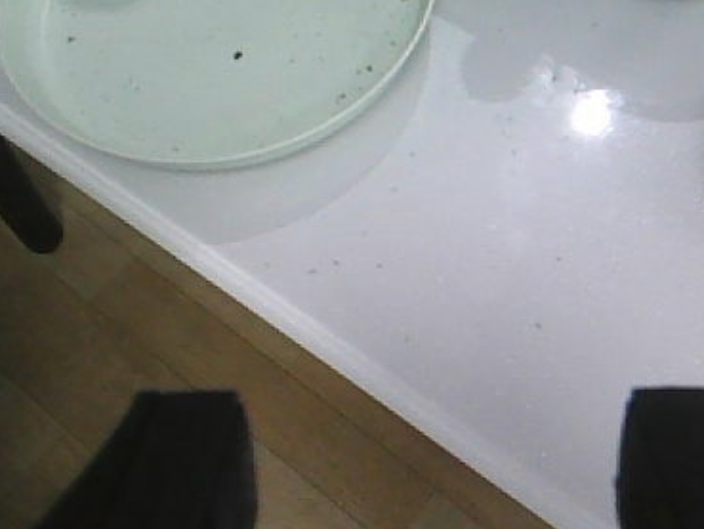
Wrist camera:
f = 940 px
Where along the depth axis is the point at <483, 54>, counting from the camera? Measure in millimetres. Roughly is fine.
381
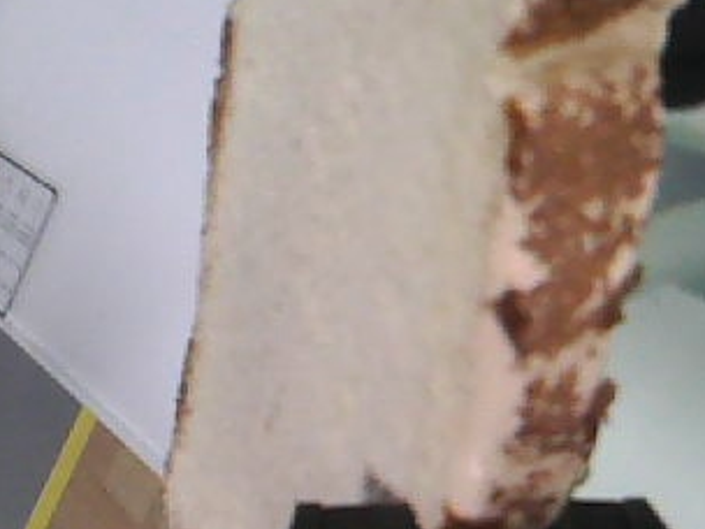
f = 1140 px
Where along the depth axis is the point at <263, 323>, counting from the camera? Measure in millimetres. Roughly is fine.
154
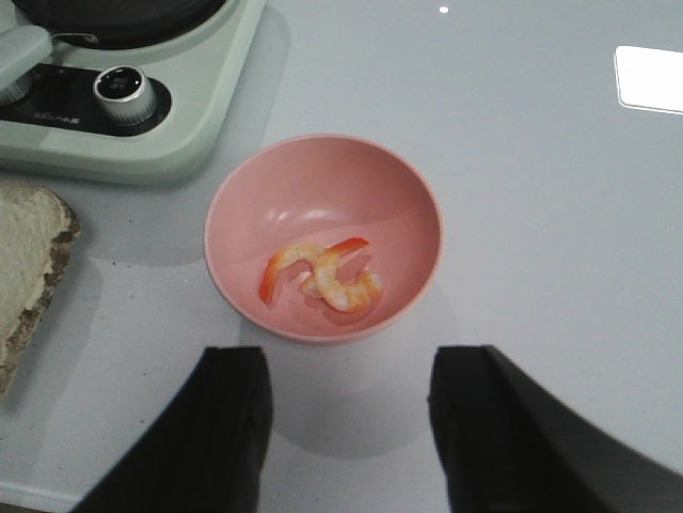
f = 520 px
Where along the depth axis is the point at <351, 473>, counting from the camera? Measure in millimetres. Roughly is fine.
286
